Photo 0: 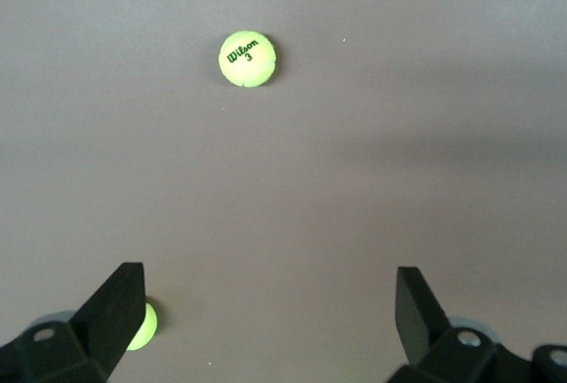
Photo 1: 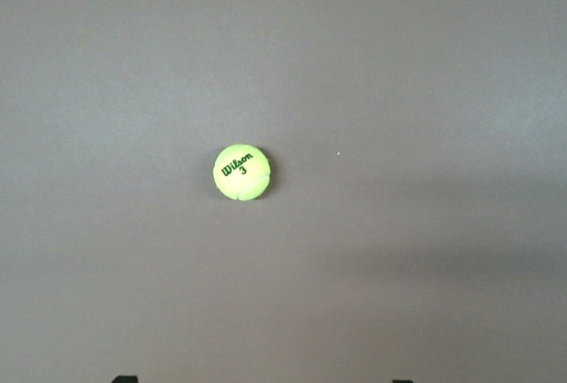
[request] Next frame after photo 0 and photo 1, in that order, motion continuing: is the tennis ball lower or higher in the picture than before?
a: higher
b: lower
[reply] b
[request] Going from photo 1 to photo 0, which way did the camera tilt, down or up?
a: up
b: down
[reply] b
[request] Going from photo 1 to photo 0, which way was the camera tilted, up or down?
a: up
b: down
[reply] b
